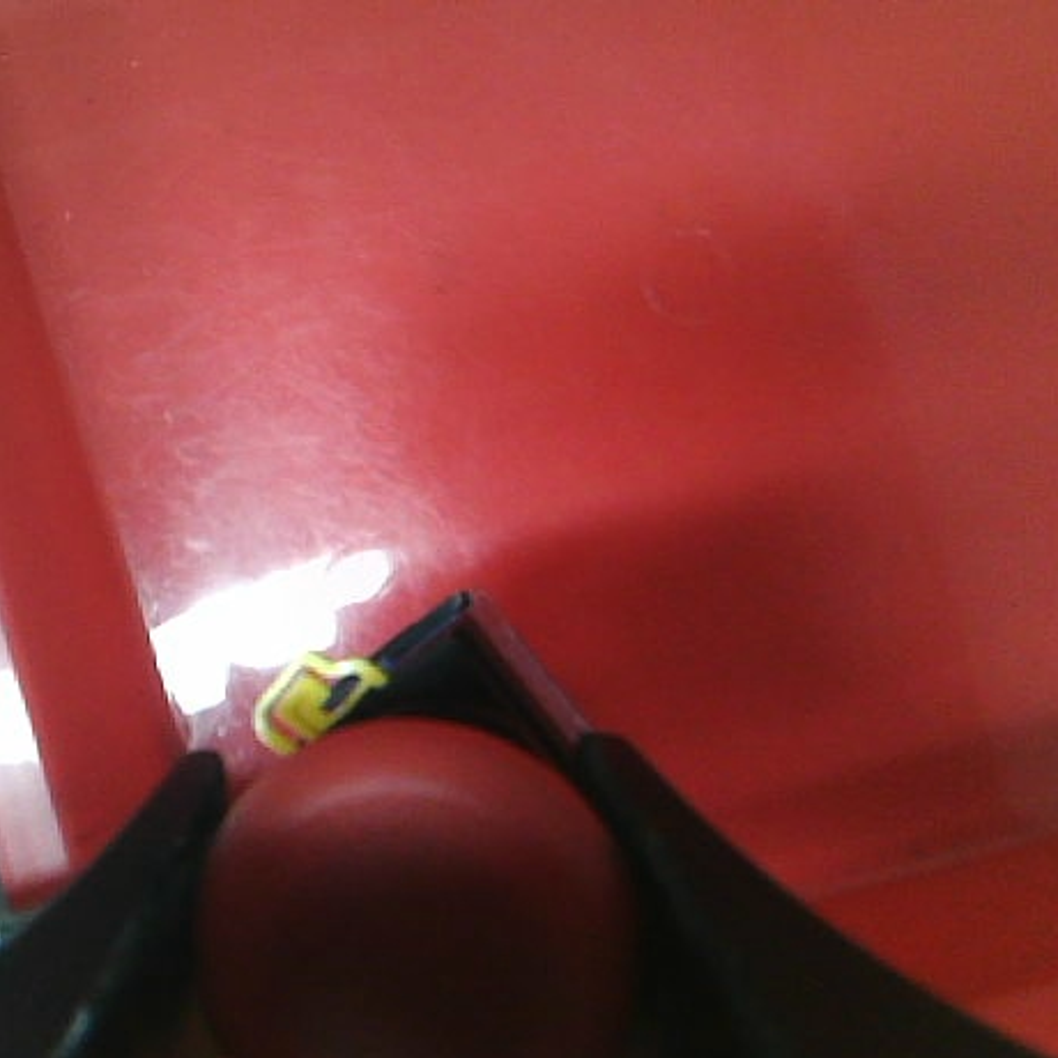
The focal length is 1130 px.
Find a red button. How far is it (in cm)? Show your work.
Pixel: (412, 909)
Edge pixels: (203, 911), (633, 911)
Apparent size = 633 − 203 = 430 px
True size ≈ 3.4 cm
Distance = focal length × true size ÷ apparent size = 1130 × 3.4 ÷ 430 = 8.9 cm
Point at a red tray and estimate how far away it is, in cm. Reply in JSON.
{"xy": [585, 346], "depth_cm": 20.2}
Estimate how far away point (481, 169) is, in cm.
20.4
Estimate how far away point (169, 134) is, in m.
0.207
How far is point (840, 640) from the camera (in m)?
0.198
